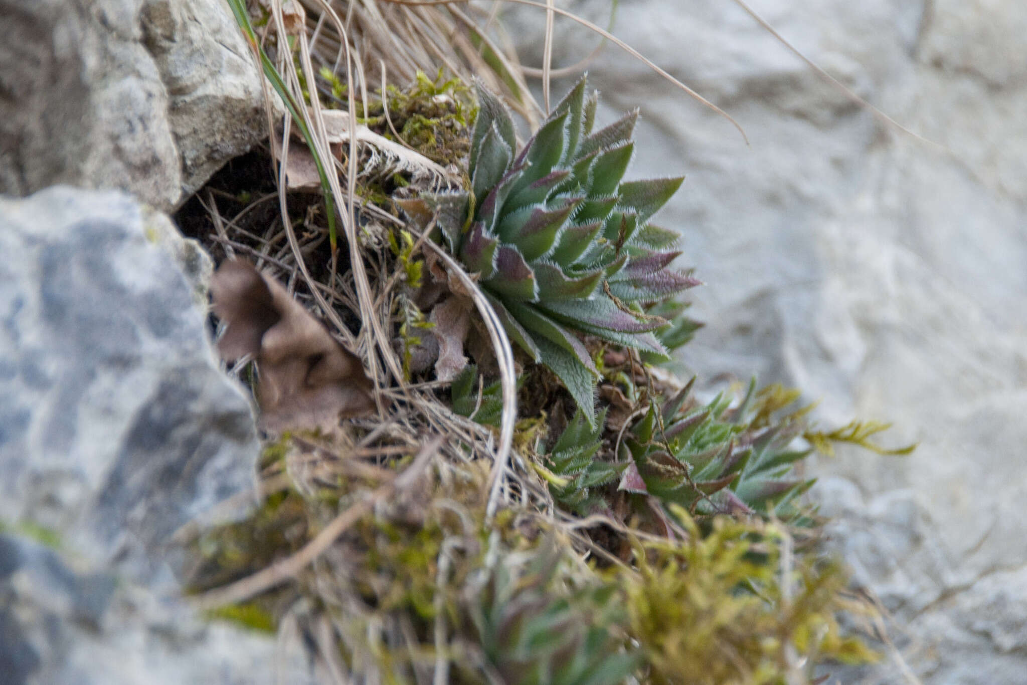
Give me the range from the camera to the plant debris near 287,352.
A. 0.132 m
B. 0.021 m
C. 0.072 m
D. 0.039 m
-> A. 0.132 m
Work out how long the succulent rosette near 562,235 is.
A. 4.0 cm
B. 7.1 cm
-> B. 7.1 cm
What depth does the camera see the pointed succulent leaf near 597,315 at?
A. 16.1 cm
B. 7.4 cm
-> A. 16.1 cm
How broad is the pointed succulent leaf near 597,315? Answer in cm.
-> 0.6 cm
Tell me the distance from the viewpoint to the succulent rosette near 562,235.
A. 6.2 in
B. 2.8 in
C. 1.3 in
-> A. 6.2 in
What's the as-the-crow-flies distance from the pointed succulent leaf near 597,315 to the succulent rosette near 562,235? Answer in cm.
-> 1.7 cm
